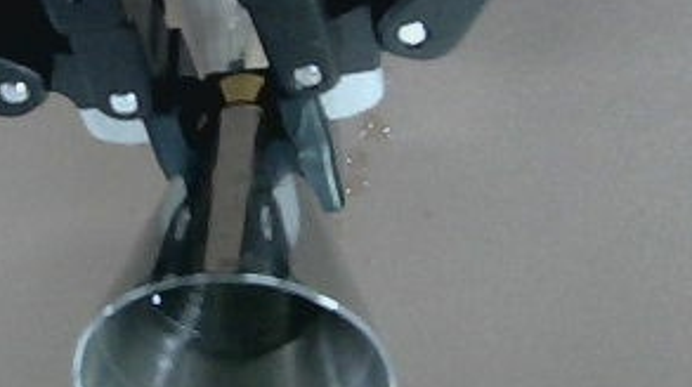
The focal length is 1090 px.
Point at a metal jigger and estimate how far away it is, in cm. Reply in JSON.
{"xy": [232, 322], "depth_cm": 19.0}
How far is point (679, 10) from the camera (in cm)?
32.7
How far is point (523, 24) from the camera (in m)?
0.331
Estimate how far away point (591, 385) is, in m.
0.349
